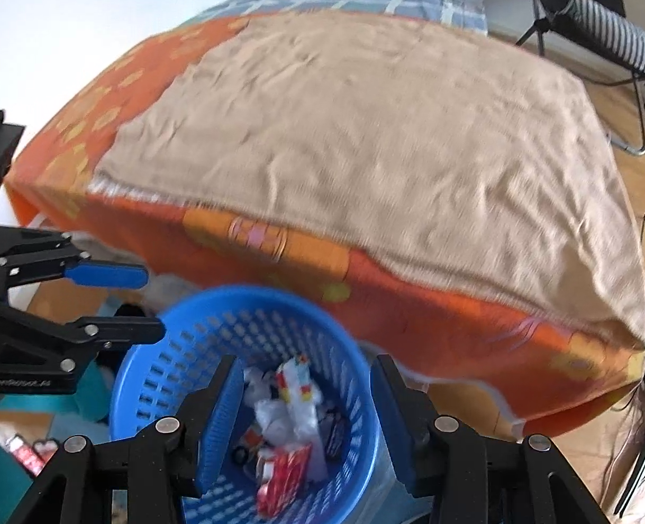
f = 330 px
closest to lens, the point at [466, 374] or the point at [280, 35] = point at [466, 374]
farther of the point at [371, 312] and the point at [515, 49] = point at [515, 49]
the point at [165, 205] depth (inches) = 11.8
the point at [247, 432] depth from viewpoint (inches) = 17.6
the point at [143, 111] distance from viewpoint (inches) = 16.9
